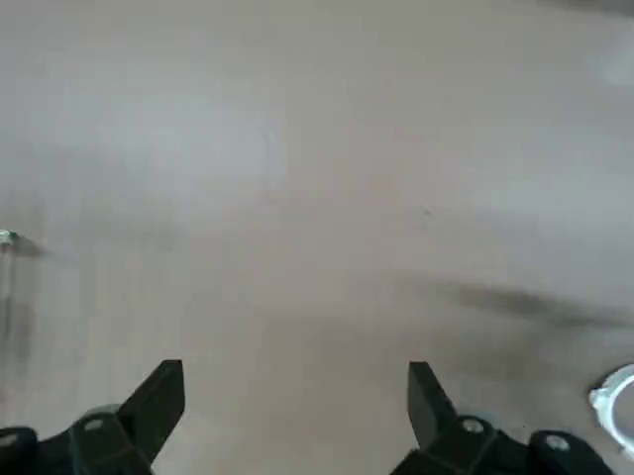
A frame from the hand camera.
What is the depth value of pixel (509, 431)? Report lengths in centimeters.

53.2cm

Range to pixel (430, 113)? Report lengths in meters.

0.480m

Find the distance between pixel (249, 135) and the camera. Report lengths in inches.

19.8in

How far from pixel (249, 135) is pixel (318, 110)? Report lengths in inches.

3.8in

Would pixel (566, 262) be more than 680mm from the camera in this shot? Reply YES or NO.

NO

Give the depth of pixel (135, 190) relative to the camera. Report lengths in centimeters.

52.5cm

